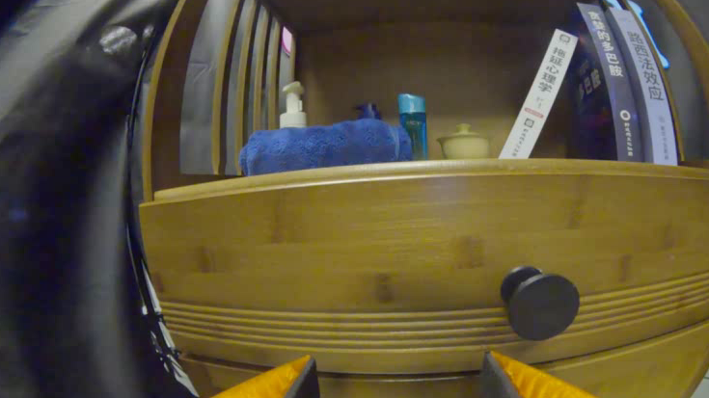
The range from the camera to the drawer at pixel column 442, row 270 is 168 mm.
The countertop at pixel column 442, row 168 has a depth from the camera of 177 mm.
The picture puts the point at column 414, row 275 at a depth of 171 mm.
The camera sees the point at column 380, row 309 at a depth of 176 mm.
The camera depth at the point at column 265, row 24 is 415 mm.
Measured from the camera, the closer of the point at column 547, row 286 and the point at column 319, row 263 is the point at column 547, row 286.
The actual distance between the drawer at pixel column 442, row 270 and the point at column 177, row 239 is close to 181 mm.
